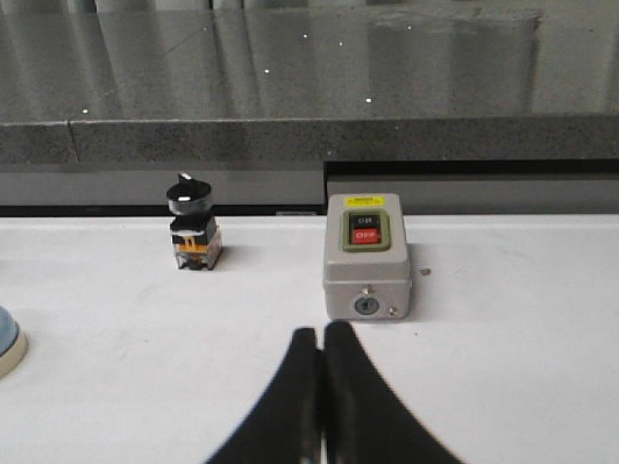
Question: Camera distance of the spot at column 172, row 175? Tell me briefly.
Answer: The depth is 53.0cm.

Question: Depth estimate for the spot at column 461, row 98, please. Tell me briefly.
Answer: It's about 50.7cm away.

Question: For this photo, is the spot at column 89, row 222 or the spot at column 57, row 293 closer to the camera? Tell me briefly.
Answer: Pretty sure it's the spot at column 57, row 293.

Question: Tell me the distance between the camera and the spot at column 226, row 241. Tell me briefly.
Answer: Maybe 50.1cm.

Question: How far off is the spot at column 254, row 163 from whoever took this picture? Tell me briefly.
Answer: About 51.9cm from the camera.

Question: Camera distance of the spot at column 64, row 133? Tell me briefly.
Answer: 50.3cm from the camera.

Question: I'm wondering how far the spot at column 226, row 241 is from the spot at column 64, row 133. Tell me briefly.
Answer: Around 17.0cm.

